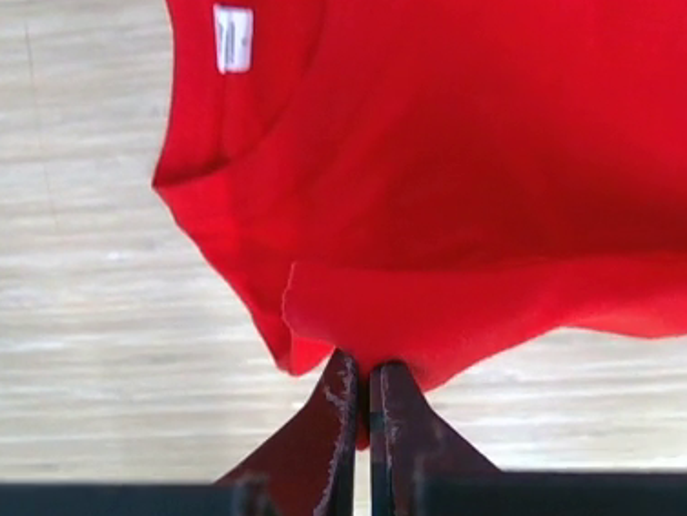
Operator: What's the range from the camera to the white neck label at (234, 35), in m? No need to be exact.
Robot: Approx. 0.31 m
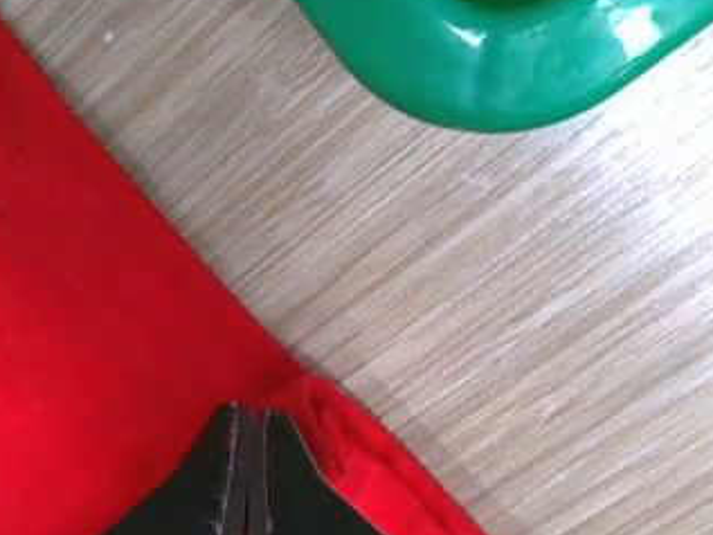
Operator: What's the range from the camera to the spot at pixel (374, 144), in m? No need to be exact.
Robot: Approx. 0.15 m
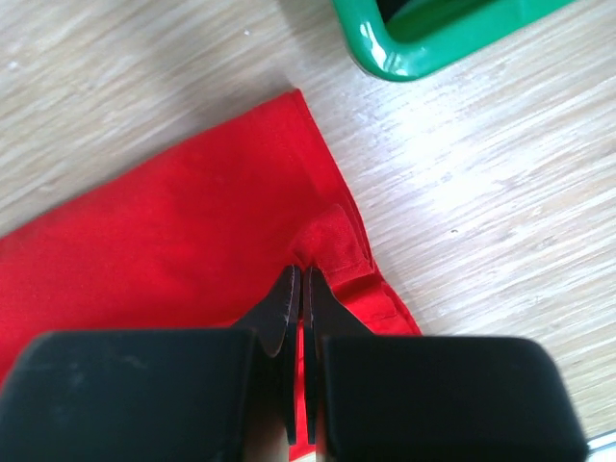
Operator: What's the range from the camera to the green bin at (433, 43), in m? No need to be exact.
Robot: Approx. 0.12 m
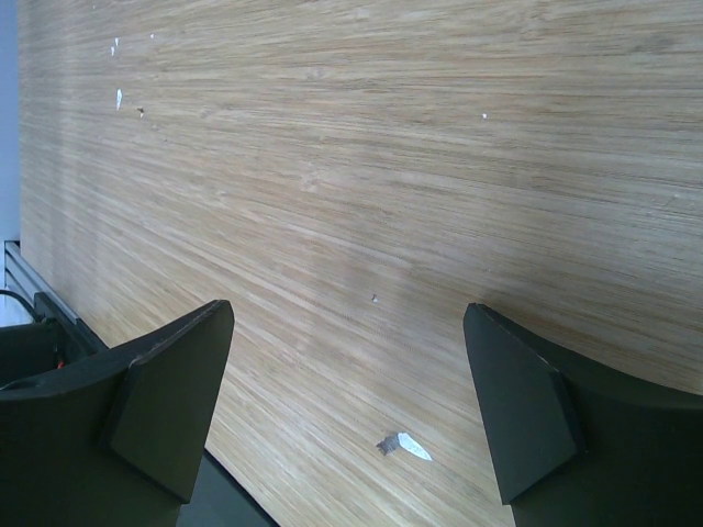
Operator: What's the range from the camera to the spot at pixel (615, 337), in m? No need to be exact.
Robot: Approx. 0.12 m
